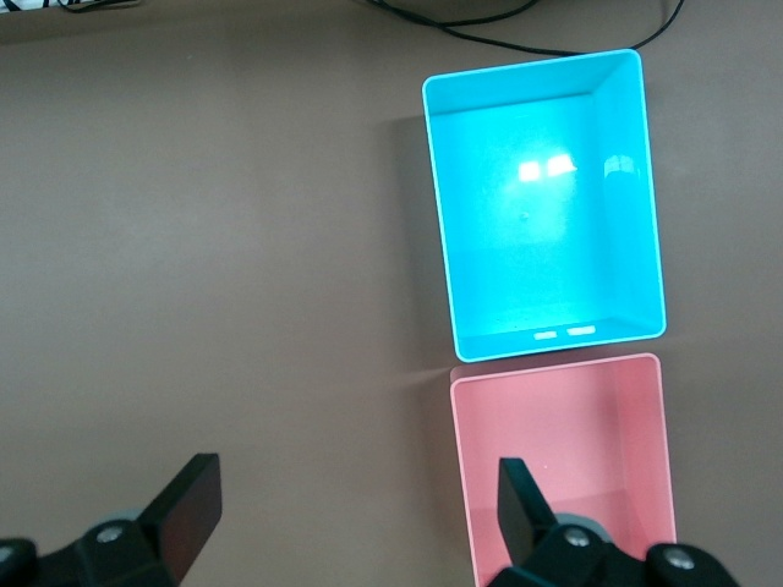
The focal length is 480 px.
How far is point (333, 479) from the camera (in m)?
0.650
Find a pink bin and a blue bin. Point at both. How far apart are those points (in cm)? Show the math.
Pink bin: at (585, 424), depth ≈ 63.7 cm
Blue bin: at (542, 168), depth ≈ 62.4 cm
Difference in the image plane ≈ 34.9 cm
Depth difference = 63.7 - 62.4 = 1.3 cm
Distance = sqrt(difference in the image plane^2 + depth difference^2) = sqrt(34.9^2 + 1.3^2) = 34.9 cm
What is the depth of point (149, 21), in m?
0.617
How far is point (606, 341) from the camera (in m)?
0.538
